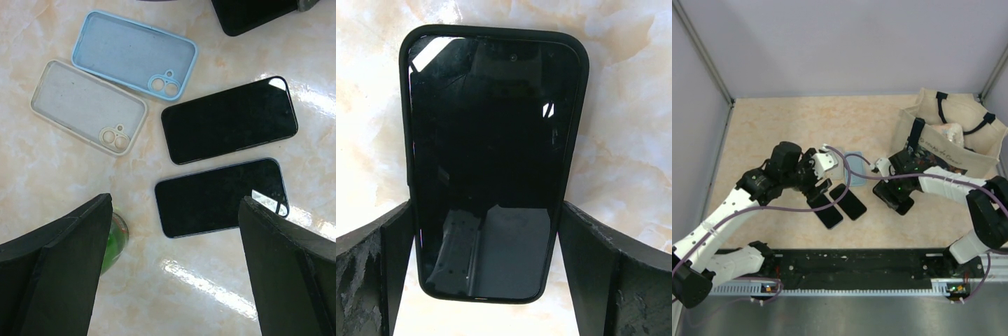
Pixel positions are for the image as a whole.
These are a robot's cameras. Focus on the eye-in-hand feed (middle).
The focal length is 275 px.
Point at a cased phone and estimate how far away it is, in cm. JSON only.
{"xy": [490, 154], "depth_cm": 12.9}
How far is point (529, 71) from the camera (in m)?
0.113
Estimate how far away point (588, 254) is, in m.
0.097
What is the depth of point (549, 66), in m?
0.113
